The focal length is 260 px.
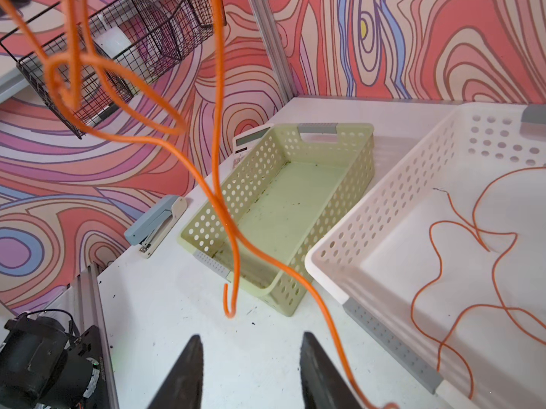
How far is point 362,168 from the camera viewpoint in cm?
39.4

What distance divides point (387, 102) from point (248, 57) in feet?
1.282

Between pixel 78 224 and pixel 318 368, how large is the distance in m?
0.689

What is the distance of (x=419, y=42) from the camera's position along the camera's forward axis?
50.6 centimetres

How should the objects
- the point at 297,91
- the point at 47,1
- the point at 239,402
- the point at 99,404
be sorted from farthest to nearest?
the point at 297,91 → the point at 47,1 → the point at 99,404 → the point at 239,402

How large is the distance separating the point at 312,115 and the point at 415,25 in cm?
25.5

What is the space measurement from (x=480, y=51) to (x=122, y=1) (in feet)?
2.145

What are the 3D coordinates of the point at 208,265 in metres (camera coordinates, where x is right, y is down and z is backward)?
(-0.089, 0.077, -0.340)

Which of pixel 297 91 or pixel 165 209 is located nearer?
pixel 165 209

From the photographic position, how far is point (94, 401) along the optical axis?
1.159 ft

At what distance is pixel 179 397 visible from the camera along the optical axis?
2.51 inches

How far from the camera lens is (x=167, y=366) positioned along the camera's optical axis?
0.355 metres

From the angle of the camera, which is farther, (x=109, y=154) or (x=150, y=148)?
(x=150, y=148)

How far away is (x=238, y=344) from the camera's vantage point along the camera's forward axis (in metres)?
0.340

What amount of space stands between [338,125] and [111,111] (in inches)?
15.98

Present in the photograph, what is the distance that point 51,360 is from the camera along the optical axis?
309 mm

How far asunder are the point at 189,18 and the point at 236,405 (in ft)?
2.293

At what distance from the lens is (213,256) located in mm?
464

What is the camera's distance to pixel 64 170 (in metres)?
0.523

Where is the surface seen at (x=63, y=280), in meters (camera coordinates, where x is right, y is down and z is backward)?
(-0.517, 0.175, -0.584)

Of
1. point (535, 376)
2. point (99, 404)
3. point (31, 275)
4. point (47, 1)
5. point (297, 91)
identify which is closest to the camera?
point (535, 376)

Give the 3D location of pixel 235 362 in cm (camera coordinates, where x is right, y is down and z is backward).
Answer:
(-4.9, 18.9, -32.7)
